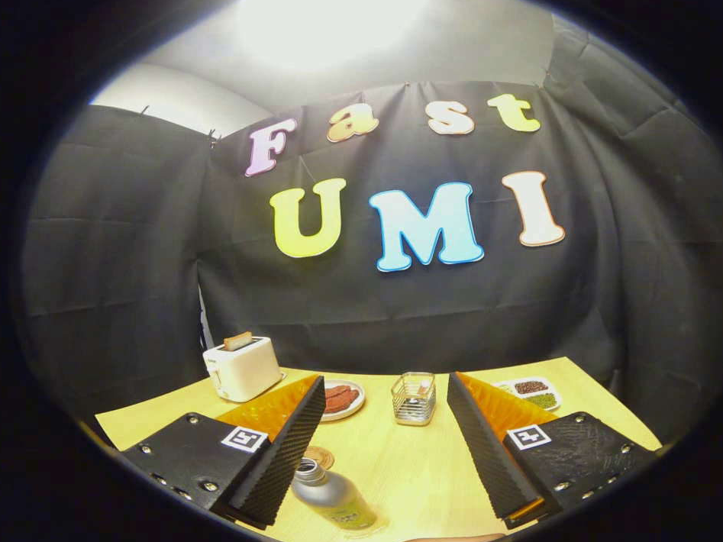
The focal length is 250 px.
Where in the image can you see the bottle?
(333, 495)

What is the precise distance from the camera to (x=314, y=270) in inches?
32.99

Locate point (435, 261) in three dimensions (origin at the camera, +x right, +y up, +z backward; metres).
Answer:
(0.224, 0.034, -0.735)

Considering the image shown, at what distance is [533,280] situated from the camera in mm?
644

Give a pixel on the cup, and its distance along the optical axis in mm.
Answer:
(414, 398), 395 mm

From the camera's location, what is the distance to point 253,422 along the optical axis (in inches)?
3.27

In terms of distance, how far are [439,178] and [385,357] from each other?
69.6 cm

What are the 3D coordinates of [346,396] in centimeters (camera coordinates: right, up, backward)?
(-3.8, -31.0, -47.8)

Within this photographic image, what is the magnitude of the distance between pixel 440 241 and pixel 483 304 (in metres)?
0.261

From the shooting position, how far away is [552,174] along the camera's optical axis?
0.624 m

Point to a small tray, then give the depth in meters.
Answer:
(530,392), 0.380 meters

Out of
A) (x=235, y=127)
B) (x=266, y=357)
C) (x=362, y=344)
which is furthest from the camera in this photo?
(x=235, y=127)

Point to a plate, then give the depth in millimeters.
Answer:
(359, 403), 448 millimeters

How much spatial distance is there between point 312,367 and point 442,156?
96.2cm

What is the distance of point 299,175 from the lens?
0.879 metres

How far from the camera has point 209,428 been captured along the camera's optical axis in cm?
6.4

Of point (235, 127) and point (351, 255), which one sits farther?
point (235, 127)

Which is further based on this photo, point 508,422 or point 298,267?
point 298,267

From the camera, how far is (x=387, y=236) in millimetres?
777

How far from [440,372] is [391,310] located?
28.6cm

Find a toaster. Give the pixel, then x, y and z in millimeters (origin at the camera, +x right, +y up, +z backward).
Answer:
(241, 366), at (-302, -264, -525)

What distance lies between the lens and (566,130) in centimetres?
56.4

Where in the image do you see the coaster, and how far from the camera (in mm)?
(318, 456), 289 mm
